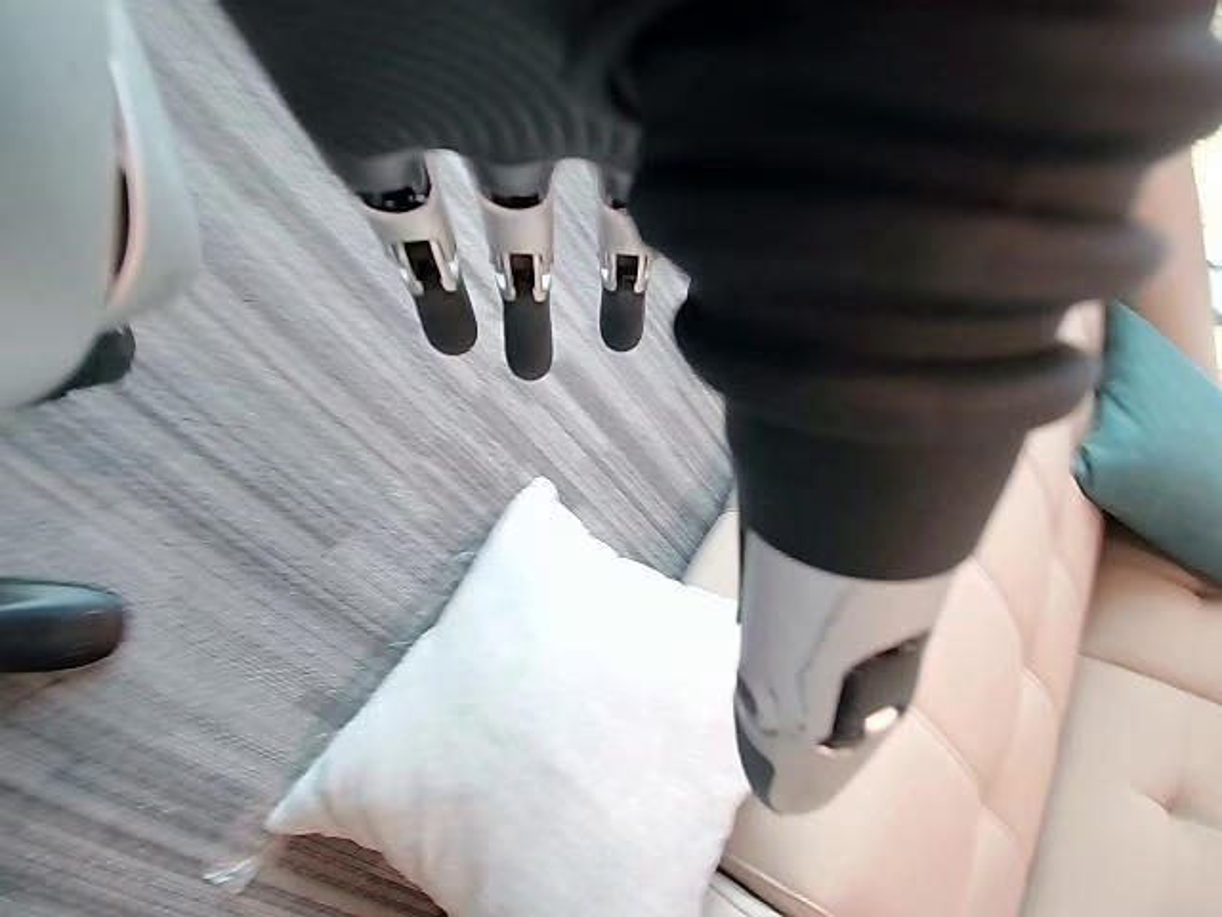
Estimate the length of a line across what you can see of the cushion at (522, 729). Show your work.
Real size: about 33.2 cm
Edges: (407, 654), (717, 857)
Apparent size = sqrt((717 - 407)^2 + (857 - 654)^2) = 371 px
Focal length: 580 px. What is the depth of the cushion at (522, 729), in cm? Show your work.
Depth = focal length * real size / apparent size = 580 * 33.2 / 371 = 51.9 cm
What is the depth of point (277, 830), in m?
0.54
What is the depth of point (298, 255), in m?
0.56
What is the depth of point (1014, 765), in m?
0.72
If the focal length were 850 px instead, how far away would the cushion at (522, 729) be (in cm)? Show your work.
Depth = focal length * real size / apparent size = 850 * 33.2 / 371 = 76.1 cm
